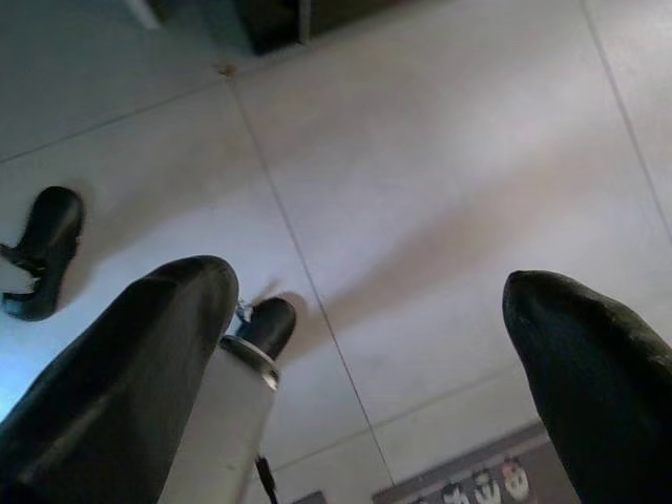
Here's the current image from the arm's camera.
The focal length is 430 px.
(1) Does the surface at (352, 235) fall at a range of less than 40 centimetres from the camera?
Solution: No.
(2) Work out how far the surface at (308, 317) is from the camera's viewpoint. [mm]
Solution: About 673 millimetres.
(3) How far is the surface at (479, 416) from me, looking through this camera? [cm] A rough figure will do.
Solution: About 69 centimetres.
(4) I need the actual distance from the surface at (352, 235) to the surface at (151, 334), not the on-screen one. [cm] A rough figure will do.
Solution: About 61 centimetres.
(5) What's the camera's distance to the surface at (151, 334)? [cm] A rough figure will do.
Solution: About 7 centimetres.
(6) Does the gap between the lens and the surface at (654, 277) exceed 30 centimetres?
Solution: Yes.
